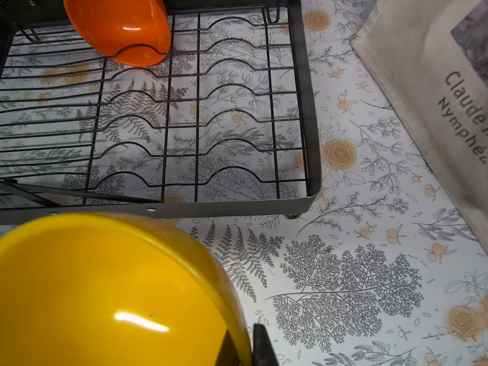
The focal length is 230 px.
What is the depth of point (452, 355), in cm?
22.5
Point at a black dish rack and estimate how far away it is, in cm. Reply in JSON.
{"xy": [54, 130], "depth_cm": 31.7}
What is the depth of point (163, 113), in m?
0.312
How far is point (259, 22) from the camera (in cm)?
34.4
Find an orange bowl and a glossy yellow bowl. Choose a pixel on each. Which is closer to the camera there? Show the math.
Orange bowl: pixel (116, 23), depth: about 29.9 cm
Glossy yellow bowl: pixel (100, 309), depth: about 11.9 cm
Compare the depths: 11.9 < 29.9
Closer to the camera: glossy yellow bowl
